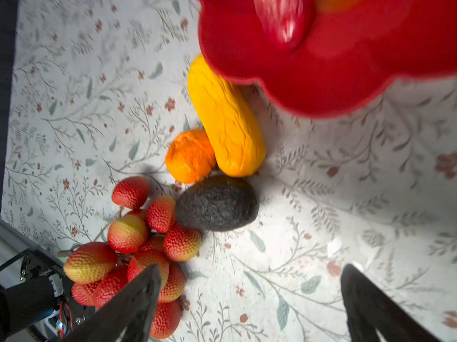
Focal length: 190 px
<question>Are the gripper fingertips closer than 200 mm to the yellow oblong fruit located at 229,122? Answer yes or no.</question>
<answer>Yes.</answer>
<question>In the wrist camera image, what side-to-side and up-down translation aligns the tool tip with the red flower-shaped fruit bowl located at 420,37?</question>
<answer>120 mm right; 101 mm up.</answer>
<question>How far to go forward till I'm level with the red flower-shaped fruit bowl?</question>
<answer>Around 97 mm.</answer>
